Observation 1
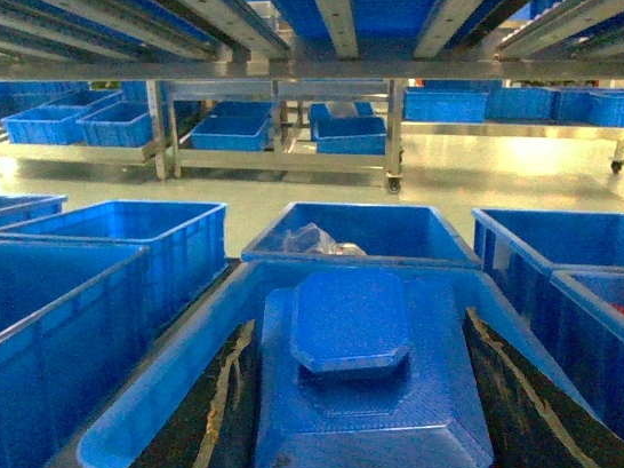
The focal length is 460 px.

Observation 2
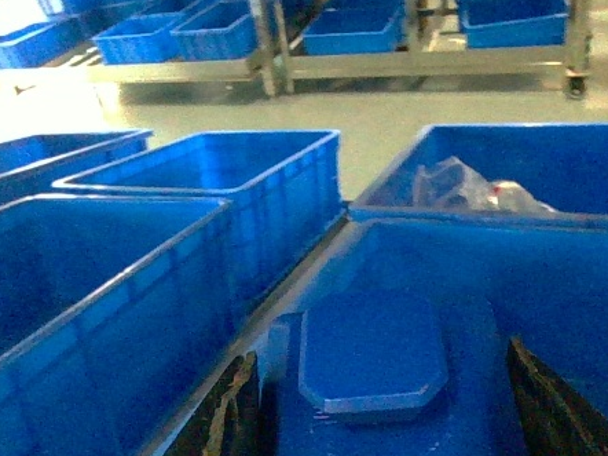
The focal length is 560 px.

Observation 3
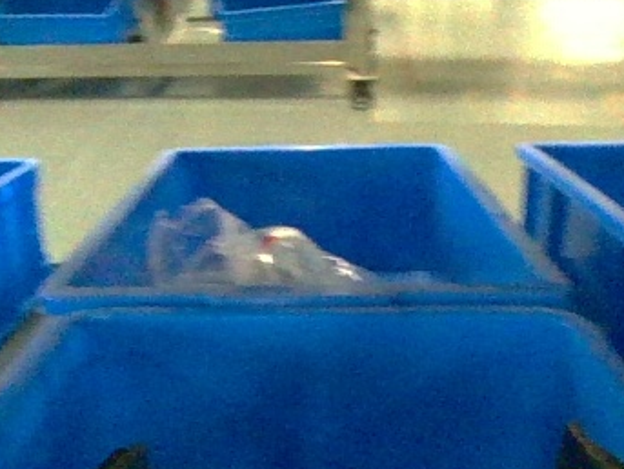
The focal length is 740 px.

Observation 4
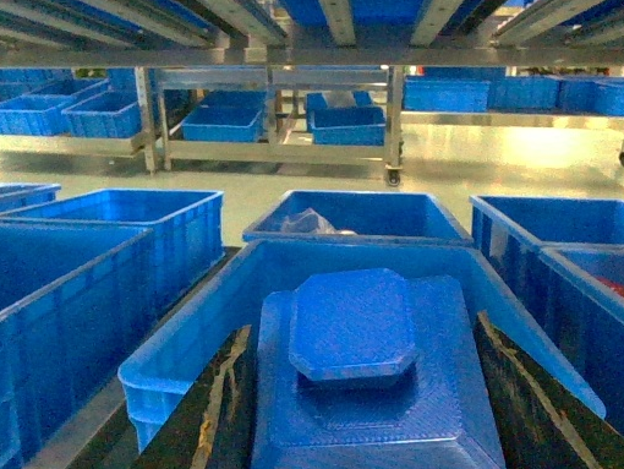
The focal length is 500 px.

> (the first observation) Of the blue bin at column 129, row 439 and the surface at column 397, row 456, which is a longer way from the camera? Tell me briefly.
It's the blue bin at column 129, row 439.
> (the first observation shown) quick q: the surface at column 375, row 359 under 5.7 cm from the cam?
No
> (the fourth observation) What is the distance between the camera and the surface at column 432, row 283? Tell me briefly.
It's 9.8 cm away.
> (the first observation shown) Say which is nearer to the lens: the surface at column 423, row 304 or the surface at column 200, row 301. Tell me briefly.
the surface at column 423, row 304
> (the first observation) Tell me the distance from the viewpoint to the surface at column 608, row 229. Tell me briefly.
The surface at column 608, row 229 sits about 102.7 cm away.
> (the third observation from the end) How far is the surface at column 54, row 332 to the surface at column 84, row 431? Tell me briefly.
The distance is about 8.8 cm.
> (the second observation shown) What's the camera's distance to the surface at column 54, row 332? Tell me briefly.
40.4 cm from the camera.
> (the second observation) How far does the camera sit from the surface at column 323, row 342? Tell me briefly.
8.4 cm from the camera.
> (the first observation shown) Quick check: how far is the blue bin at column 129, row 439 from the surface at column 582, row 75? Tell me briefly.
My estimate is 98.0 cm.
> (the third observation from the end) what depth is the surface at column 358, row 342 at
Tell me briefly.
8.2 cm from the camera.
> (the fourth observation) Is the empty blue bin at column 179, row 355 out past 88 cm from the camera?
No
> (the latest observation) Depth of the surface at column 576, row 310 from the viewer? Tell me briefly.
58.1 cm, roughly.
